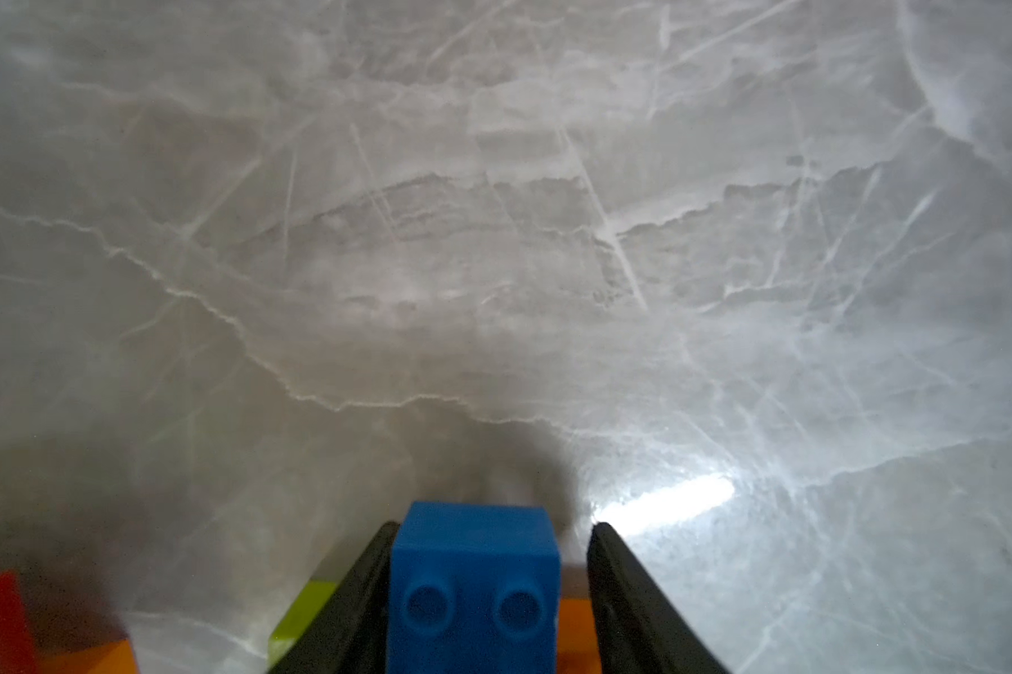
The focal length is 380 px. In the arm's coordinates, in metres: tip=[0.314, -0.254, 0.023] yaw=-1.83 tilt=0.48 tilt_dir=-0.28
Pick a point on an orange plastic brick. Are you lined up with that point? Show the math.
Orange plastic brick: at (574, 630)
Going straight down, the gripper lands at: (495, 546)
Error right in the picture ~ 0.021 m
Error up in the picture ~ -0.023 m
Picture right, in the arm's axes = (cos(yaw), sin(yaw)) = (cos(-1.83), sin(-1.83)) = (-0.256, -0.967)
Picture up, in the arm's axes = (-sin(yaw), cos(yaw)) = (0.967, -0.256)
Move = error right * picture right + error up * picture up = 0.021 * (-0.256, -0.967) + (-0.023) * (0.967, -0.256) = (-0.028, -0.014) m
New position = tip + move = (0.314, -0.254) + (-0.028, -0.014) = (0.286, -0.268) m
Distance to move = sqrt((-0.028)**2 + (-0.014)**2) = 0.031 m
Lined up (within 0.02 m)? 0.031 >= 0.02, so no
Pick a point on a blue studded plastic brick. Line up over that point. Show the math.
Blue studded plastic brick: at (475, 560)
Going straight down, the gripper lands at: (495, 546)
Error right in the picture ~ -0.004 m
Error up in the picture ~ 0.010 m (measured parallel to the ground, though from here the point appears below the landing spot)
Picture right, in the arm's axes = (cos(yaw), sin(yaw)) = (cos(-1.83), sin(-1.83)) = (-0.256, -0.967)
Picture up, in the arm's axes = (-sin(yaw), cos(yaw)) = (0.967, -0.256)
Move = error right * picture right + error up * picture up = -0.004 * (-0.256, -0.967) + 0.010 * (0.967, -0.256) = (0.011, 0.001) m
New position = tip + move = (0.314, -0.254) + (0.011, 0.001) = (0.325, -0.253) m
Distance to move = sqrt(0.011**2 + 0.001**2) = 0.011 m
Lined up before moving (within 0.02 m)? 0.011 < 0.02, so yes
